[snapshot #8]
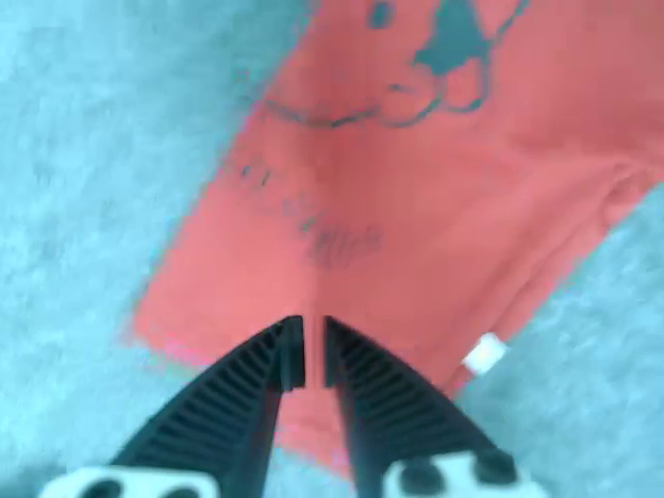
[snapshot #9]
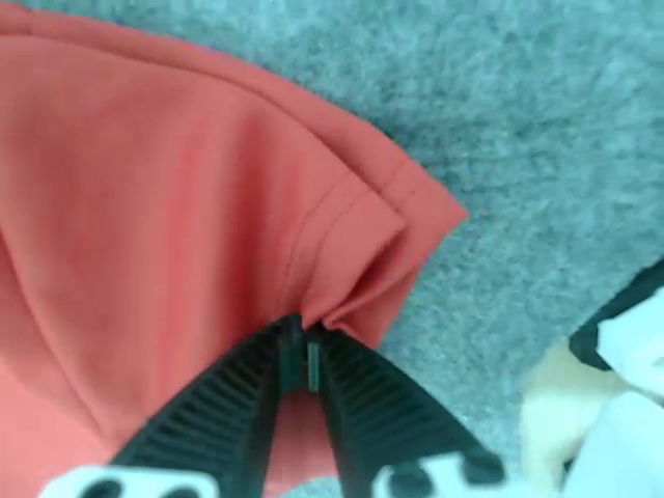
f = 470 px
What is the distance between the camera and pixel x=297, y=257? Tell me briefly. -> Close to 12.2 centimetres.
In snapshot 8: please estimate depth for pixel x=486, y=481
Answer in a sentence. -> I'd say 7.2 centimetres.
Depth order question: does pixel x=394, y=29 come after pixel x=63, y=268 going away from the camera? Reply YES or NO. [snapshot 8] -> NO
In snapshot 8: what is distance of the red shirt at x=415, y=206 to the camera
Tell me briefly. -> Approximately 18.5 centimetres.
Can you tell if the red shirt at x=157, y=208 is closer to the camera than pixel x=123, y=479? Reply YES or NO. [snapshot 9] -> NO
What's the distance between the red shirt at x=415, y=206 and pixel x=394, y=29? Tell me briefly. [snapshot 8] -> Just about 6.5 centimetres.
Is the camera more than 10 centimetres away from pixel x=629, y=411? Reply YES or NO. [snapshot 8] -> YES
